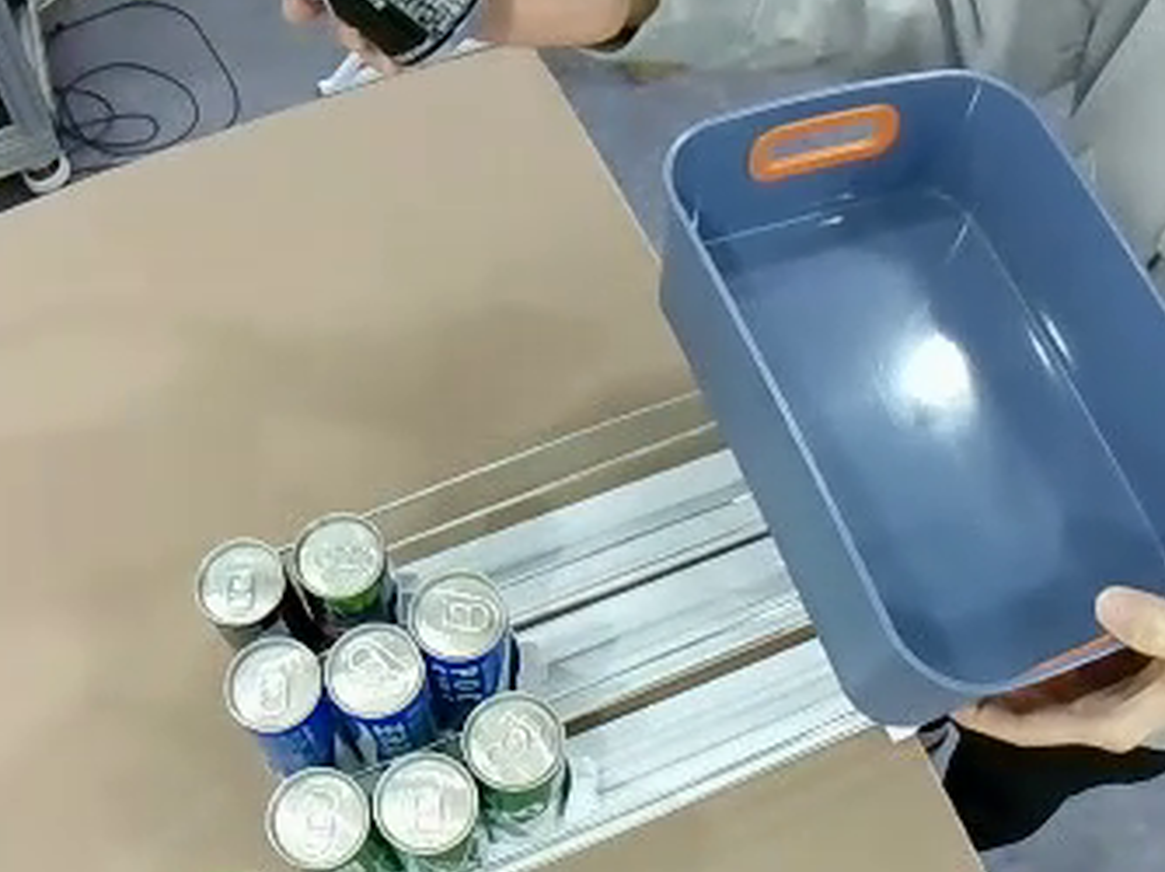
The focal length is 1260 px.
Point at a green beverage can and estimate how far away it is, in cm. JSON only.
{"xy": [510, 737], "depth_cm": 62.1}
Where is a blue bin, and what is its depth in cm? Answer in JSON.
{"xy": [967, 413], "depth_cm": 59.2}
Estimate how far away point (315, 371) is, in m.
0.876
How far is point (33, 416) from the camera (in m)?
0.861
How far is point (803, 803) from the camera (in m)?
0.750
